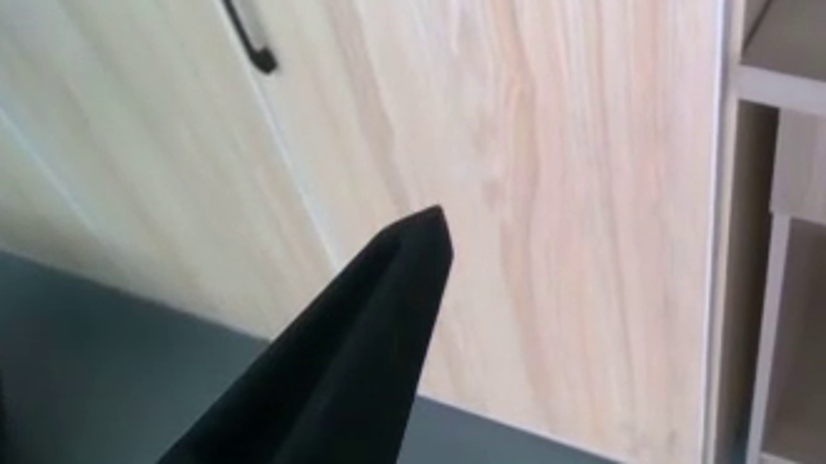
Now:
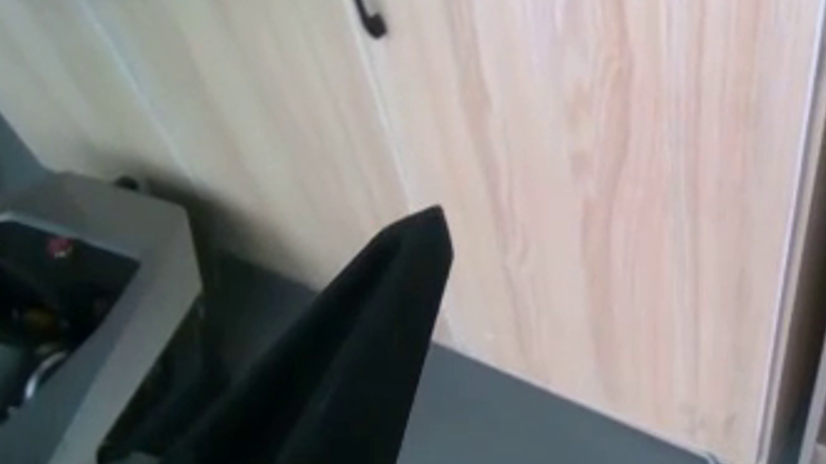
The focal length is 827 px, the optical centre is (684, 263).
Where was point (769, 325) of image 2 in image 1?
[701, 341]
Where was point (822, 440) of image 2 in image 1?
[766, 449]
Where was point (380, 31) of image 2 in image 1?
[270, 66]
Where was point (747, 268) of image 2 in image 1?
[672, 286]
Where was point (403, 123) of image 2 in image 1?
[305, 159]
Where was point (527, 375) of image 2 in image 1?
[463, 405]
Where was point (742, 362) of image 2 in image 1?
[677, 380]
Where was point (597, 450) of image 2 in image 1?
out of view
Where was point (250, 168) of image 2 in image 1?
[152, 212]
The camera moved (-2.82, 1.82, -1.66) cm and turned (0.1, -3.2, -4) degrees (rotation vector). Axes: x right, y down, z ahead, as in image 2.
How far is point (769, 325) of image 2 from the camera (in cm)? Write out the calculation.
Same point in image 1: (701, 341)
Lens distortion: small
Without the rotation = (701, 341) rotated by (-0.1, 3.2, 4) degrees = (742, 345)
Disparity in x = 742 - 769 = -27 px
Pixels from centre = 742 - 684 = 58 px
Depth = (focal length * move right - pixels from centre * move ahead) / disparity = (827 * (-2.82) - 58 * (-1.66)) / (-27) = (-2332.14 - (-96.28)) / (-27) = -2235.86 / (-27) = 82.8 cm
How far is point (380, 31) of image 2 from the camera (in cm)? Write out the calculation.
Same point in image 1: (270, 66)
Lens distortion: small
Without the rotation = (270, 66) rotated by (-0.1, 3.2, 4) degrees = (341, 46)
Disparity in x = 341 - 380 = -39 px
Pixels from centre = 341 - 684 = -343 px
Depth = (focal length * move right - pixels from centre * move ahead) / disparity = (827 * (-2.82) - (-343) * (-1.66)) / (-39) = (-2332.14 - 569.38) / (-39) = -2901.52 / (-39) = 74.4 cm
